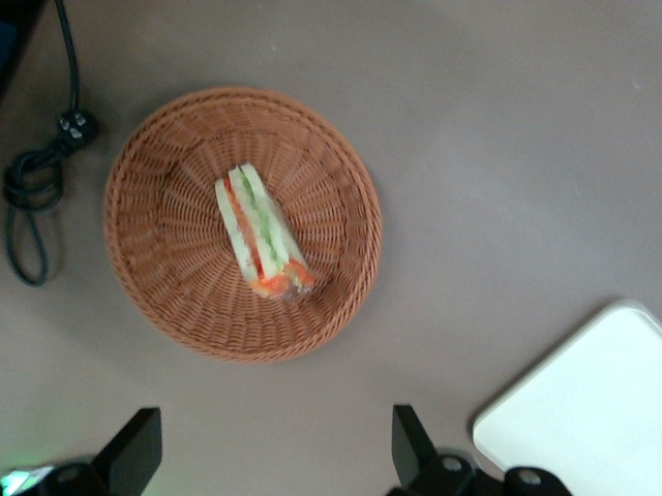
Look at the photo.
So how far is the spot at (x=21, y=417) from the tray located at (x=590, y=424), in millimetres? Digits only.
758

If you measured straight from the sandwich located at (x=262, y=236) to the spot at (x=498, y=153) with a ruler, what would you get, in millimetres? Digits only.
277

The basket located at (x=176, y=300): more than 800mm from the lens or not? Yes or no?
No.

